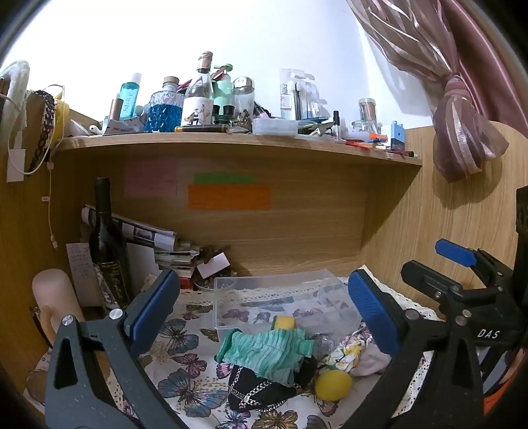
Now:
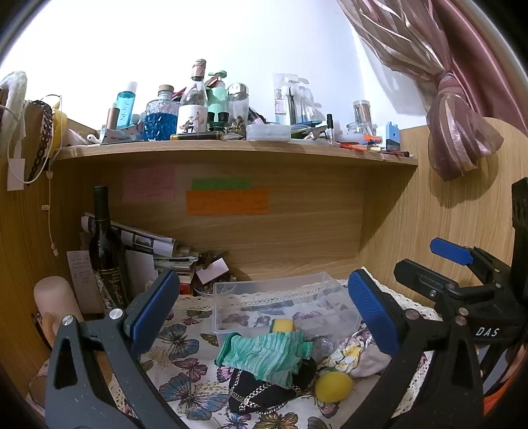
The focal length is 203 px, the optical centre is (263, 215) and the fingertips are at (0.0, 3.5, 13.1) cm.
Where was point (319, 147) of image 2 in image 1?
[325, 143]
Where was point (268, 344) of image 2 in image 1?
[270, 341]
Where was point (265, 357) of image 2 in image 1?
[266, 354]
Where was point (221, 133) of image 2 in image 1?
[227, 126]
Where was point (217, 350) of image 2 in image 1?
[218, 346]
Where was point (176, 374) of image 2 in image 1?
[175, 370]
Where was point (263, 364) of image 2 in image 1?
[265, 362]
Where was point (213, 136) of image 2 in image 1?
[219, 129]
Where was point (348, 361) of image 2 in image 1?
[349, 360]
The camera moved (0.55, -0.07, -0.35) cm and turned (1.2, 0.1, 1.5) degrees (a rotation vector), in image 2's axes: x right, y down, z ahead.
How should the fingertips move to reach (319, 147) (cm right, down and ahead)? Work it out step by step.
Same point in image 1: (325, 143)
Lens distortion: small
With the camera's turn undone = (325, 143) rotated by (-1.2, -0.1, -1.5) degrees = (322, 146)
Shift in x = 322 - 319 = 3 px, too small to triangulate
Depth: about 31.2 cm
Right of the camera: about 9.2 cm
Down from the camera: about -11.2 cm
From the fingertips = (right, down, depth) - fingertips = (9.2, -11.2, 31.2) - (0.0, 3.5, 13.1) = (9.2, -14.7, 18.1) cm
Between the fingers? no
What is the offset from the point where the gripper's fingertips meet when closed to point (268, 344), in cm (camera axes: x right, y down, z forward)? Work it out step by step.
Same point in image 1: (270, 341)
Lens distortion: too large to triangulate
Depth: about 20.9 cm
Right of the camera: about 0.6 cm
Down from the camera: about 15.6 cm
From the fingertips = (right, down, depth) - fingertips = (0.6, 15.6, 20.9) - (0.0, 3.5, 13.1) = (0.6, 12.1, 7.8) cm
Between the fingers? no
